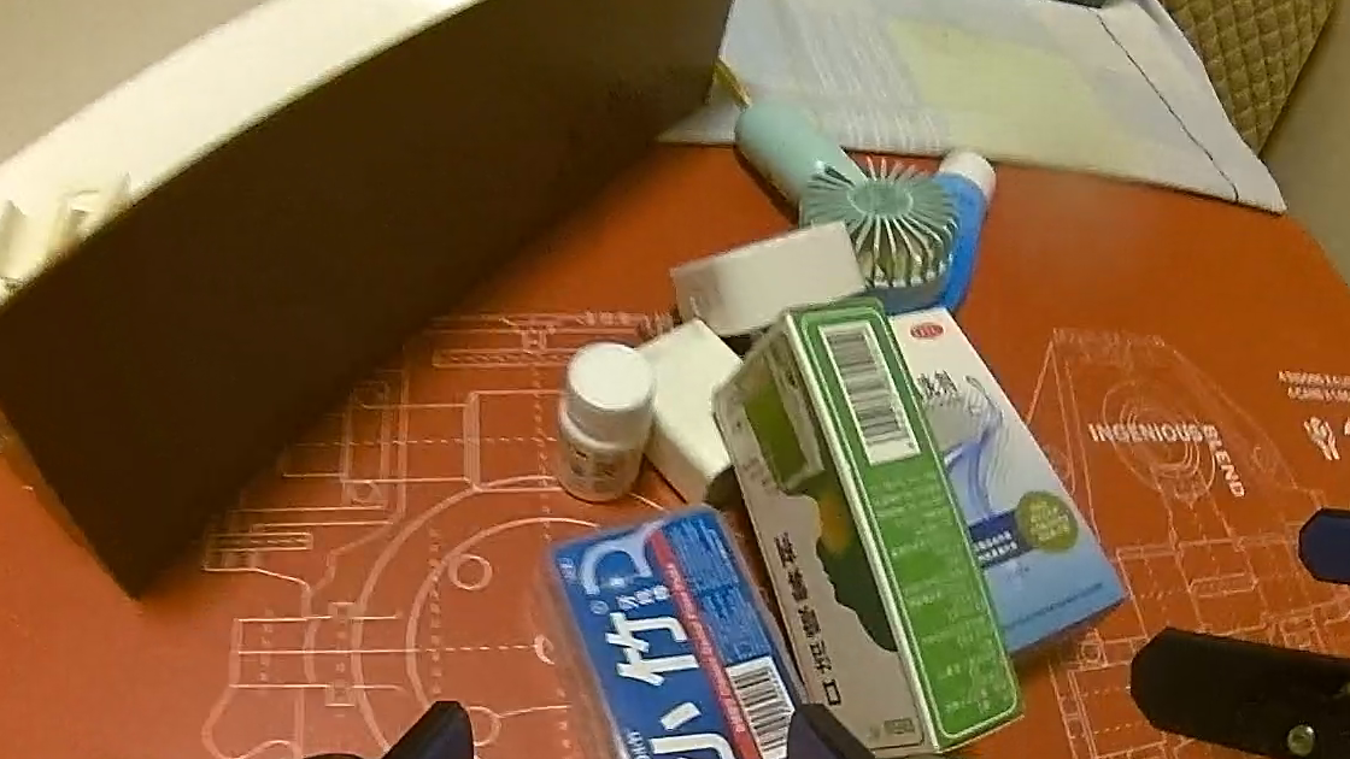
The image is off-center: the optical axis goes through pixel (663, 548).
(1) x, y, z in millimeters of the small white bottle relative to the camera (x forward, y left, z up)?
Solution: (247, 6, 23)
